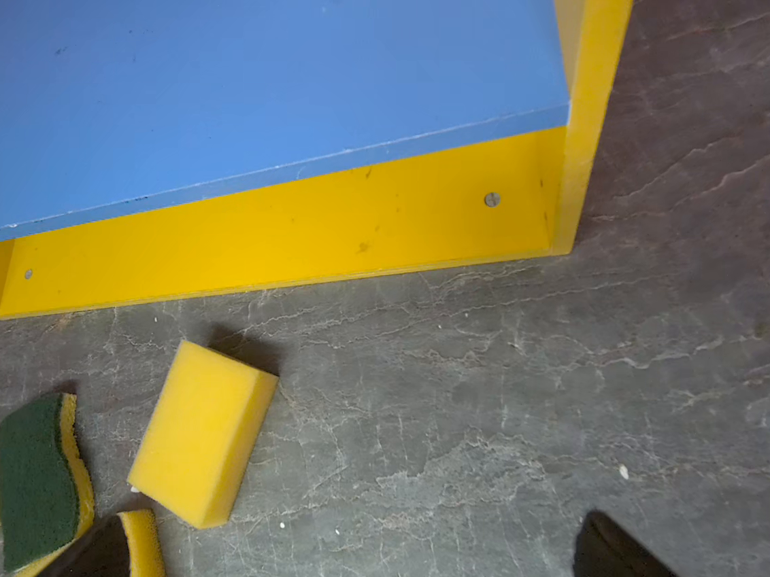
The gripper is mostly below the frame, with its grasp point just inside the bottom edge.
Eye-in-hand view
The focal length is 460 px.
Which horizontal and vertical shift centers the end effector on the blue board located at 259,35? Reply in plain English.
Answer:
Move the gripper 4.2 cm left and 9.0 cm up.
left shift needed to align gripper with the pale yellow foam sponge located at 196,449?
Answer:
yes
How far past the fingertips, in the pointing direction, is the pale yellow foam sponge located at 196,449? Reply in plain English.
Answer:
It's 16.2 cm.
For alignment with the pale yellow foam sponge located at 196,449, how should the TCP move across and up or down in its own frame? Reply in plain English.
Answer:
In the gripper frame, pointing the fingers straight at the pale yellow foam sponge located at 196,449 calls for a shift of 9.9 cm left and 13.6 cm down.
